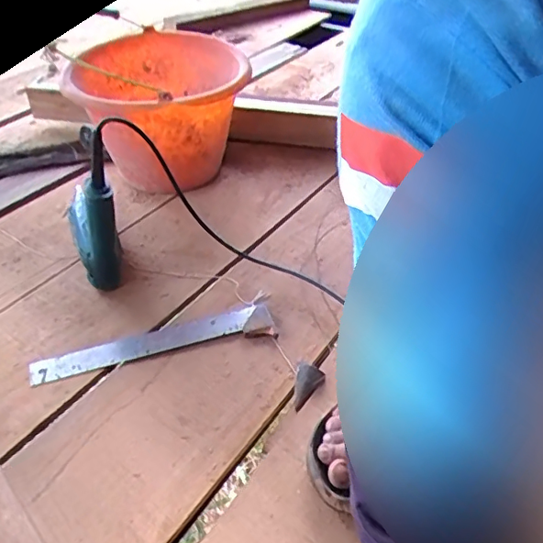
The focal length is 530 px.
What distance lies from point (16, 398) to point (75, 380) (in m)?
0.065

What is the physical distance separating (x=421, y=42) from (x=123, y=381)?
52.9cm

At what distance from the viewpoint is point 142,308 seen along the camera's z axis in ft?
2.275

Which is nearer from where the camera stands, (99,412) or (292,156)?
(99,412)

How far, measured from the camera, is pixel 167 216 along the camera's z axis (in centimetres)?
84.9

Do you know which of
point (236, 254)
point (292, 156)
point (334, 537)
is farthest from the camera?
point (292, 156)

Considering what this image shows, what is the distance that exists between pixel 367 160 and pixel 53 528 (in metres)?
0.477

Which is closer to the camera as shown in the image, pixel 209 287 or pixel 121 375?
pixel 121 375

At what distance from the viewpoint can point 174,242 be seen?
2.632 feet

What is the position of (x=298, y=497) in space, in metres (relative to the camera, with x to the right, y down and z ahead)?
(0.027, 0.225, 0.531)

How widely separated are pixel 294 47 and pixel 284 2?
29.1cm

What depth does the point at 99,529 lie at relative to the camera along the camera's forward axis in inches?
19.94

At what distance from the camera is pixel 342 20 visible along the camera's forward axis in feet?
5.135

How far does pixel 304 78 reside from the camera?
1.273 meters

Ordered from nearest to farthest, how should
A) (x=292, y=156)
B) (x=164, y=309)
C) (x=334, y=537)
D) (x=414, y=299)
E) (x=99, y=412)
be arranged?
(x=414, y=299) < (x=334, y=537) < (x=99, y=412) < (x=164, y=309) < (x=292, y=156)

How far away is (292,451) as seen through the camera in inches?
22.41

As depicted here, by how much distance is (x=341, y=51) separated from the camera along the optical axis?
4.654 ft

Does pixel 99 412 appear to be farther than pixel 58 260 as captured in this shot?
No

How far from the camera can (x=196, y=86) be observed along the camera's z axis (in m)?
0.959

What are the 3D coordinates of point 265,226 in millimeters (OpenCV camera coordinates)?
(-10, -72, 852)

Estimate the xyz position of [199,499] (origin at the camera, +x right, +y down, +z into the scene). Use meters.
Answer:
(-0.073, 0.230, 0.538)

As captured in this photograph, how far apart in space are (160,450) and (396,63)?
483mm

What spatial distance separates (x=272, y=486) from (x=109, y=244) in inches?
14.23
